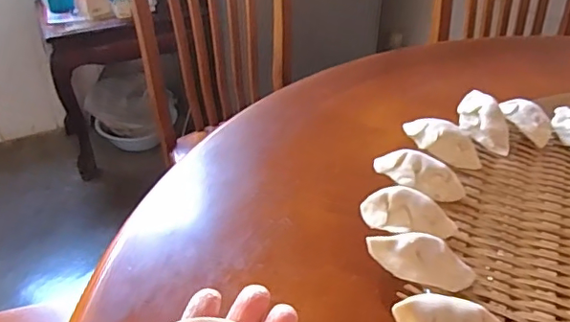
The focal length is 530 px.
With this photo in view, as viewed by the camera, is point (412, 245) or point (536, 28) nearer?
point (412, 245)

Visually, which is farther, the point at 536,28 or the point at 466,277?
the point at 536,28

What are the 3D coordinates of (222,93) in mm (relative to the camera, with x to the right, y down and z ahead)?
(-164, -176, 1390)

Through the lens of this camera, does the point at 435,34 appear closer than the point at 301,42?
Yes

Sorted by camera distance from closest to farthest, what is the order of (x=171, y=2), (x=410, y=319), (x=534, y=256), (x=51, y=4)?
(x=410, y=319) → (x=534, y=256) → (x=171, y=2) → (x=51, y=4)

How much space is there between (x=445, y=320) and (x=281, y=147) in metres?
0.351

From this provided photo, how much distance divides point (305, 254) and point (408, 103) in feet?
1.017

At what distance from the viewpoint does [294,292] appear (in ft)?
1.496

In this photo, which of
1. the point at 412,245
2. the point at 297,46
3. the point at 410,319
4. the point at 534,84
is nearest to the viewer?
the point at 410,319

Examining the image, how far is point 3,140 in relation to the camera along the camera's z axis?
2.098m

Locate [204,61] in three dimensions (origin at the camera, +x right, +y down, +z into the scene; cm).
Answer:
(-20.4, -24.9, 134.0)

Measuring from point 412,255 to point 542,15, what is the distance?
1220 mm

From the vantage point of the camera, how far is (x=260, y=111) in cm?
73.4

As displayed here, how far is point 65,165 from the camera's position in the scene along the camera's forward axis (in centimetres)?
190.7

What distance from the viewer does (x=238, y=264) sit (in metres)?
0.491

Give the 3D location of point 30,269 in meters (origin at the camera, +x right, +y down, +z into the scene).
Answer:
(-0.765, 0.326, 1.598)

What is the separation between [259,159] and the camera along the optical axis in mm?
627

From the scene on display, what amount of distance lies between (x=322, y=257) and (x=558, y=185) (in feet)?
0.753

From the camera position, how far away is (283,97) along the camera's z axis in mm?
765

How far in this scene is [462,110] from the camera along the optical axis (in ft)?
1.840

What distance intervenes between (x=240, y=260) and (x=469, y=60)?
57.4 cm

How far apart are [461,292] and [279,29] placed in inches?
44.11

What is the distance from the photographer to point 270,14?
136.9cm
